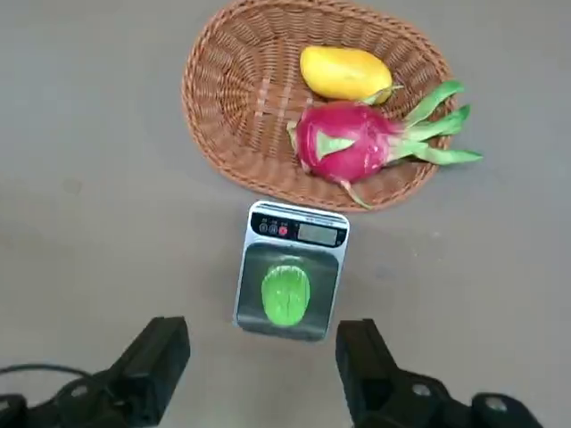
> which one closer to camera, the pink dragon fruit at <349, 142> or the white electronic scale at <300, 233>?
the pink dragon fruit
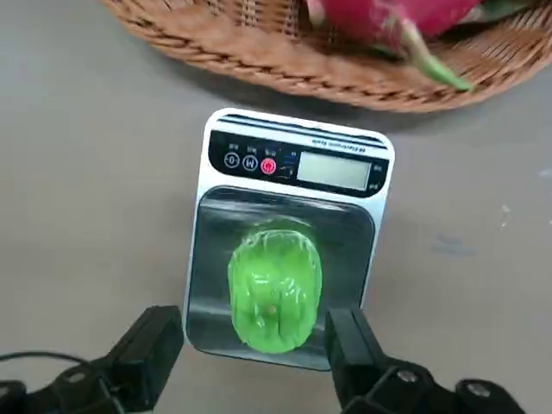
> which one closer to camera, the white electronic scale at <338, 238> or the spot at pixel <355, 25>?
the spot at pixel <355, 25>
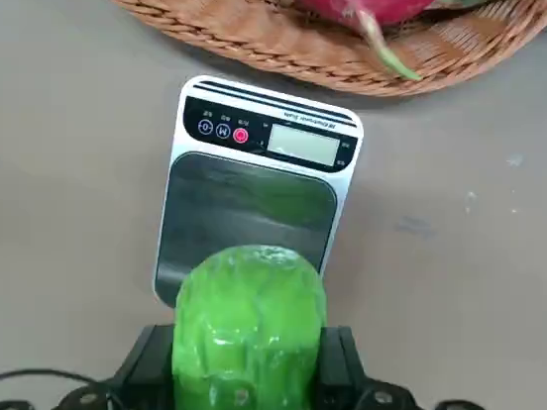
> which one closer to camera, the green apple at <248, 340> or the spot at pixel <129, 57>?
the green apple at <248, 340>
